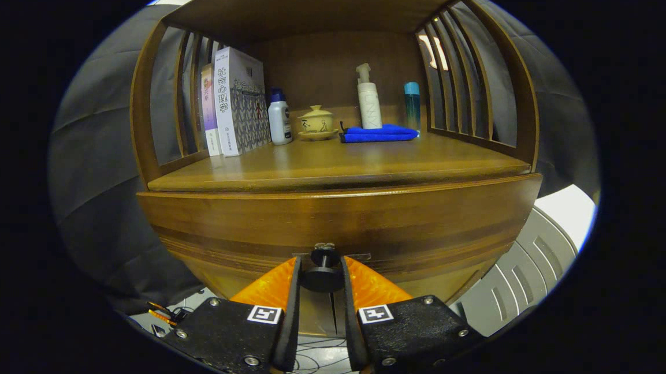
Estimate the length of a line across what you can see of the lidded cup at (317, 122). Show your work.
Physical span: about 6.7 cm
Opposite edges: (300, 124), (333, 121)
Span in the image = sqrt((333 - 300)^2 + (124 - 121)^2) = 33 px
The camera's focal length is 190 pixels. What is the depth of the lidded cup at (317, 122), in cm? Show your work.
Depth = focal length * physical span / span in the image = 190 * 6.7 / 33 = 38.6 cm
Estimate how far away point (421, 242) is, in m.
0.161
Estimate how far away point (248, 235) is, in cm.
17.6
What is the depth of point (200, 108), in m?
0.303
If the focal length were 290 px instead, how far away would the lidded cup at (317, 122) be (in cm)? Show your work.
Depth = focal length * physical span / span in the image = 290 * 6.7 / 33 = 58.9 cm
